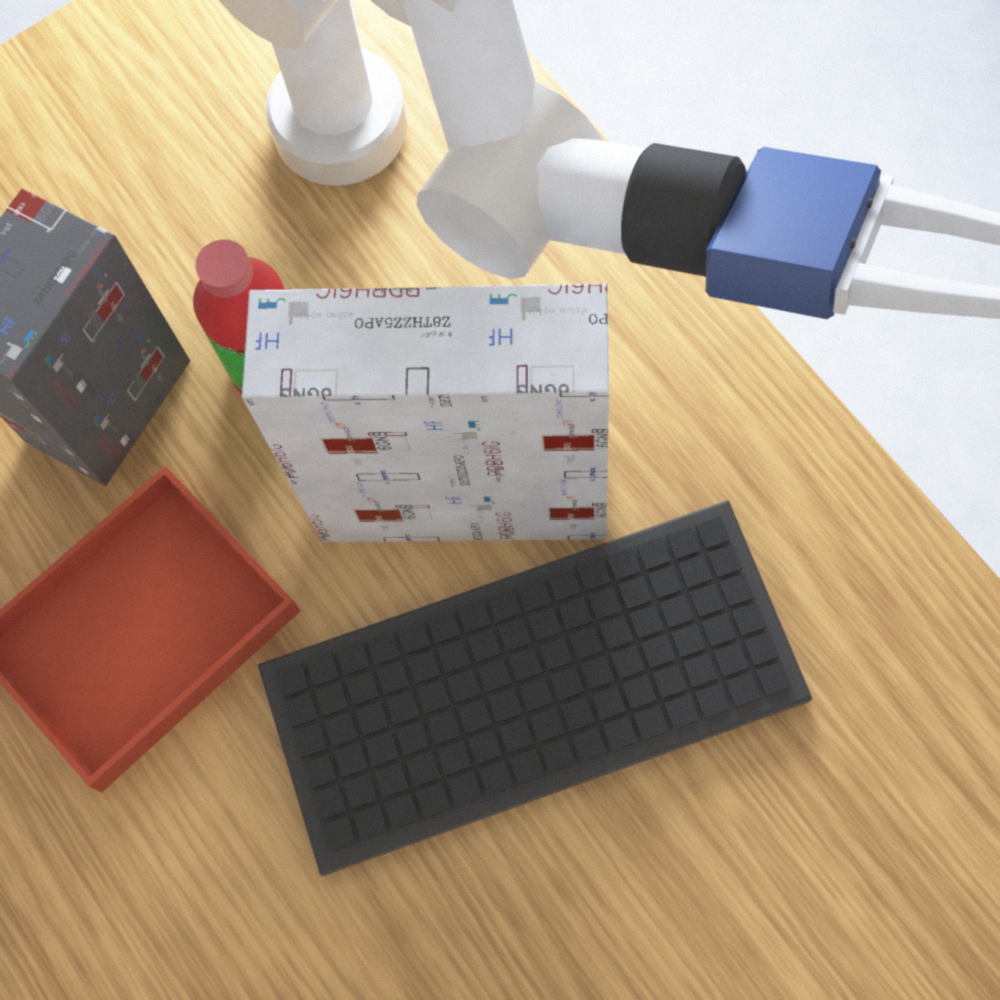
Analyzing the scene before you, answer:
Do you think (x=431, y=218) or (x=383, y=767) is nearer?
(x=431, y=218)

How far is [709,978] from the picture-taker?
85.1cm

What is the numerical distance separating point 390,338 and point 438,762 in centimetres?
27.4

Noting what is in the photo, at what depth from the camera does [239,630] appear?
3.051ft

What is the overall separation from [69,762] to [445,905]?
0.765ft

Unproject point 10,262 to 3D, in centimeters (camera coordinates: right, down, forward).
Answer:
(-26.7, -13.0, 83.5)

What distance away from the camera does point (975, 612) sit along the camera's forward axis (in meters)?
0.910

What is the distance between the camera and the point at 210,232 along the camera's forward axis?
1026 mm

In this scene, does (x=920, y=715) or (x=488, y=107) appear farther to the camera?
(x=920, y=715)

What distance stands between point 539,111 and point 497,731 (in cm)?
35.2

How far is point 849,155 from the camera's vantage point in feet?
6.842

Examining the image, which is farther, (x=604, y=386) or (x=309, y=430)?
(x=309, y=430)

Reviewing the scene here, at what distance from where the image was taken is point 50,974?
87.3cm

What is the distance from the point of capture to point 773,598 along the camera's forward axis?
92.0cm

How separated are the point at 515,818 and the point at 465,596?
13.4 cm

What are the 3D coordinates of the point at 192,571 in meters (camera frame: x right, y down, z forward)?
(-0.190, 0.044, 0.944)

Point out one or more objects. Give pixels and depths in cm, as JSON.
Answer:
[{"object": "box", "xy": [436, 409], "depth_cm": 74.4}]

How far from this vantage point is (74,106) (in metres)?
1.065
